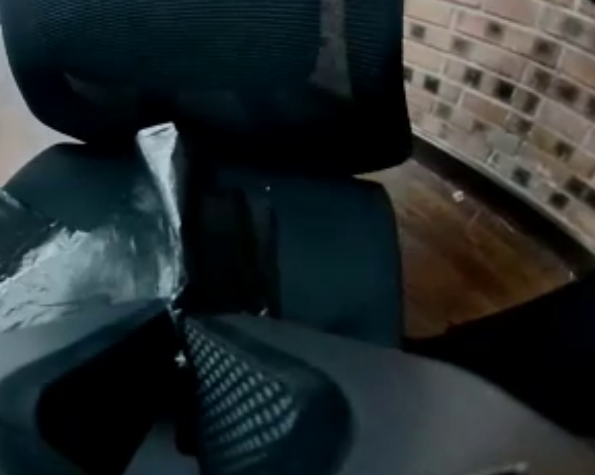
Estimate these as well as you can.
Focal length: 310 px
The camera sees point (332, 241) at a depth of 0.297 m.
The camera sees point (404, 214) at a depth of 0.895 m.
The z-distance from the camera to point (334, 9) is 0.196 m.
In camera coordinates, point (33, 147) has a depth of 1.062 m.
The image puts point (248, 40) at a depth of 0.224 m.
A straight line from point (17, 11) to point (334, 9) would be 0.345 m long.
